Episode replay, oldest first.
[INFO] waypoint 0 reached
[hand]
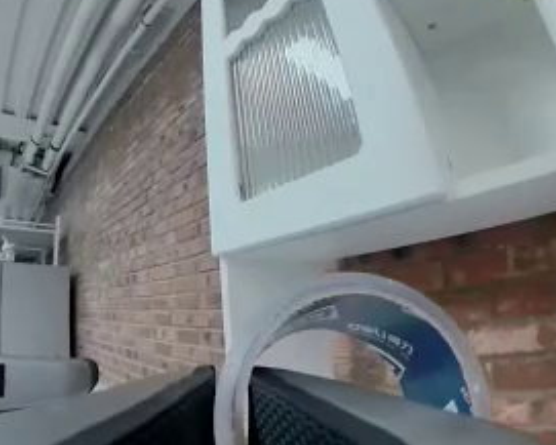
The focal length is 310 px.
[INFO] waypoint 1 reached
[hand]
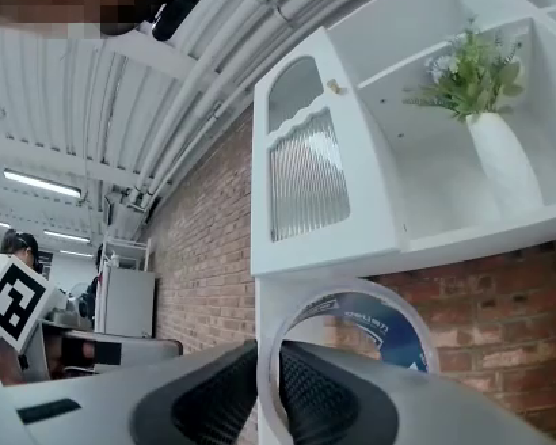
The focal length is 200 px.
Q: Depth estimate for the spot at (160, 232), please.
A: 2.450 m
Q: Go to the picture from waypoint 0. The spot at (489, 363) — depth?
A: 0.453 m
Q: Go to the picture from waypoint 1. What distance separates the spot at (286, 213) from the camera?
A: 0.410 m
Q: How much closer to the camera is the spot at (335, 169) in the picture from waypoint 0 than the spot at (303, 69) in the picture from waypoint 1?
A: 0.186 m
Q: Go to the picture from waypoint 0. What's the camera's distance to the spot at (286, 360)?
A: 0.468 m
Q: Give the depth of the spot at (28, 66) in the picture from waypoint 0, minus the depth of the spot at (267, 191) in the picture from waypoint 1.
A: 1.304 m
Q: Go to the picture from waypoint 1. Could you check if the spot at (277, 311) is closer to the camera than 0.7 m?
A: yep
